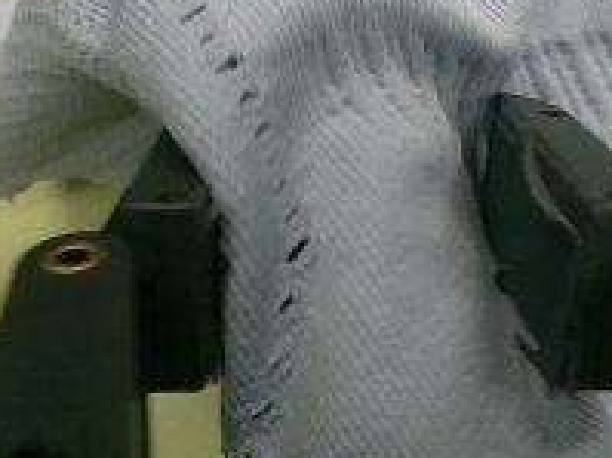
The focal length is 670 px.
The straight-line distance between the garment @ [361, 38] and the spot at [456, 339] is 0.041 meters.
Looking through the camera, the spot at [287, 155] is about 0.086 meters away.
The 3D distance between the spot at [419, 59] and the spot at [287, 155] comes to 0.024 meters.
The spot at [456, 339] is at a depth of 0.086 meters.
The distance between the lens and the garment @ [361, 38] is 0.088 meters.
distance from the spot at [358, 56] to the spot at [453, 161] is roughly 0.020 meters
Looking through the camera, the spot at [358, 56] is about 0.089 meters away.
